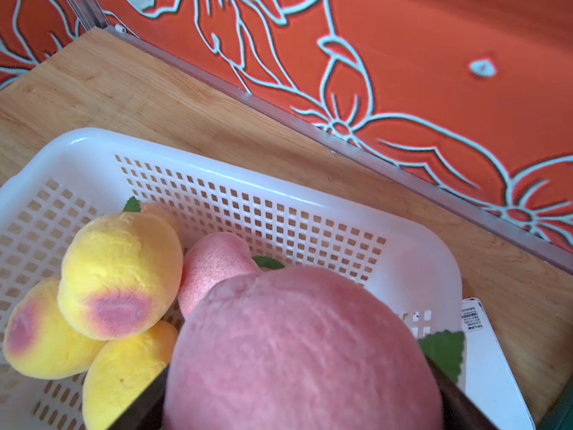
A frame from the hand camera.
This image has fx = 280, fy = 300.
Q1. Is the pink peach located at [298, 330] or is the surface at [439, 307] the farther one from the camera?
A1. The surface at [439, 307].

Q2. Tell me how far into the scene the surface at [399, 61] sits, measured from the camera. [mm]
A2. 275 millimetres.

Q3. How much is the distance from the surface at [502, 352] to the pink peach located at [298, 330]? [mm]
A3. 265 millimetres.

